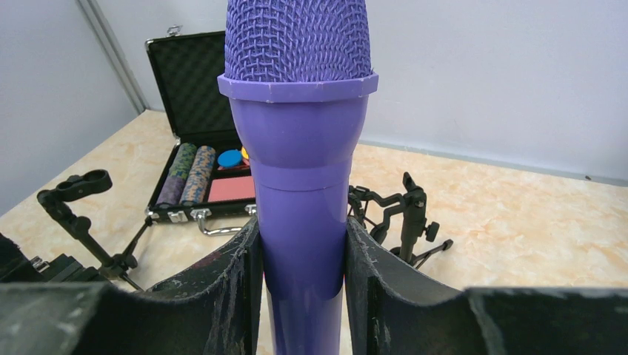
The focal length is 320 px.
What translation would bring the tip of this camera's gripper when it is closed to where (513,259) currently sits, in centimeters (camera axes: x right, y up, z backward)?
(29.7, -9.8, -31.8)

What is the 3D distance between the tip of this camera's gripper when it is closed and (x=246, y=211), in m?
0.416

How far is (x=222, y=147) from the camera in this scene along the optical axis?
0.690 metres

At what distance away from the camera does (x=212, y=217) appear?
1.842 ft

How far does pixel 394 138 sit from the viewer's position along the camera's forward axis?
70.4 centimetres

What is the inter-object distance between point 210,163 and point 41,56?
1.503 feet

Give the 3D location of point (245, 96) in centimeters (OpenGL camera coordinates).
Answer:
(-1.9, 2.3, -8.7)

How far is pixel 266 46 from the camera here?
0.084 metres

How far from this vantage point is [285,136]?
91 millimetres

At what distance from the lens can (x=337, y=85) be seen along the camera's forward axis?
0.281ft

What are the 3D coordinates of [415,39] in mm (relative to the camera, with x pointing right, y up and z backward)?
(177, 245, -555)

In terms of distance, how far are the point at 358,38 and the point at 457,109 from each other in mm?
590

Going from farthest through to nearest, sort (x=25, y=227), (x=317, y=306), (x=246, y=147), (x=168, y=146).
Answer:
1. (x=168, y=146)
2. (x=25, y=227)
3. (x=317, y=306)
4. (x=246, y=147)

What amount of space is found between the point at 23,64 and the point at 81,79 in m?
0.116

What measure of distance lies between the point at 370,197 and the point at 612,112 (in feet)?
1.583

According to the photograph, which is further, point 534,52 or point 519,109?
point 519,109

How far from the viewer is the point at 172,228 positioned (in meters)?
0.573

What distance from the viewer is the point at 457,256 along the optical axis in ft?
1.576

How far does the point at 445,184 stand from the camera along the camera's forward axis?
0.589 metres

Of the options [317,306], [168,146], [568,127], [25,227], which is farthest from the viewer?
[168,146]

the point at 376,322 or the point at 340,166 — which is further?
the point at 340,166

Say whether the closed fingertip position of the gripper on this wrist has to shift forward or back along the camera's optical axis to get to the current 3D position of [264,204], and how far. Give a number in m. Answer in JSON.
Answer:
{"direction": "back", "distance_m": 0.040}

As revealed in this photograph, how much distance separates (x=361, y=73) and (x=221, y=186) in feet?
1.796

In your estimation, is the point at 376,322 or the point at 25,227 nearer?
the point at 376,322

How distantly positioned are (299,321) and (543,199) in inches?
22.76

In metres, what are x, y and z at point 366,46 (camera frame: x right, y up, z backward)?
(0.015, 0.039, -0.094)

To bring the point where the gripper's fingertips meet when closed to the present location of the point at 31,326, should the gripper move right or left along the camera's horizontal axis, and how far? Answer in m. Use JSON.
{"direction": "left", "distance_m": 0.024}
